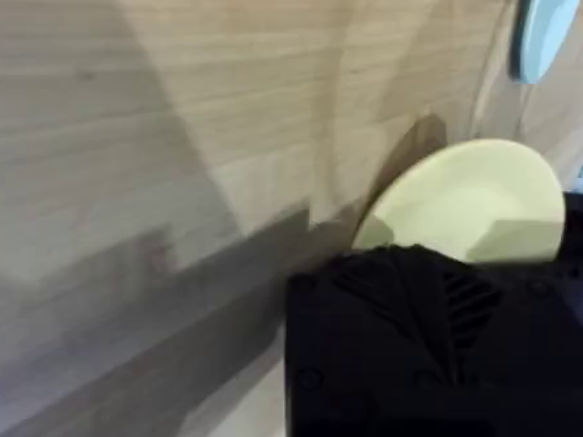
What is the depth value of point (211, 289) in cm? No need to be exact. 13
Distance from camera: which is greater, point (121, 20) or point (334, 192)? point (334, 192)
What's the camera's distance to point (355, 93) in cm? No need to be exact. 16
